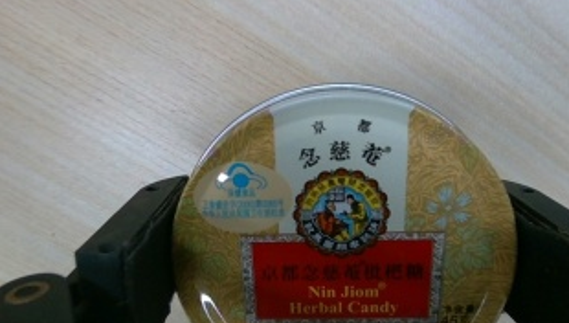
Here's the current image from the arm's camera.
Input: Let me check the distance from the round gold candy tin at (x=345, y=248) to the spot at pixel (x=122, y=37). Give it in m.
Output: Roughly 0.088 m.
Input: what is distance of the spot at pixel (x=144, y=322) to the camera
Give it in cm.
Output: The camera is 6.8 cm from the spot at pixel (x=144, y=322).
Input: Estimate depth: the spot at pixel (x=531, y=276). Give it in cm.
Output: Its depth is about 7.1 cm.
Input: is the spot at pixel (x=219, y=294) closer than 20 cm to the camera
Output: Yes
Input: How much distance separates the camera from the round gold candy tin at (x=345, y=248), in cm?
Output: Roughly 6.9 cm.
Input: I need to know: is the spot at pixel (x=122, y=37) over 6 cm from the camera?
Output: Yes
